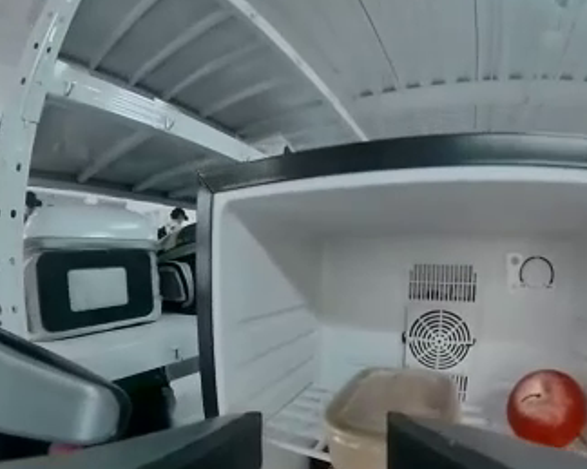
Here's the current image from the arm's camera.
Which one is more distant from the lens: the point at (96,288) or the red round fruit located at (546,406)? Answer: The point at (96,288).
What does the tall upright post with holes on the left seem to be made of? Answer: White painted metal
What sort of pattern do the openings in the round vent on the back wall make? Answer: The openings form concentric rings around the center, like a fan grille.
Does the spot located at (96,290) sit beyond the 83 cm mark from the camera? Answer: No.
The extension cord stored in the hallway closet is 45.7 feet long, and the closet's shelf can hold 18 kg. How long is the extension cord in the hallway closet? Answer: The extension cord is 45.7 feet long.
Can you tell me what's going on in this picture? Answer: A gripper is reaching toward an open, white-lined fridge-like compartment holding a tan container and a red apple, with metal shelving around it.
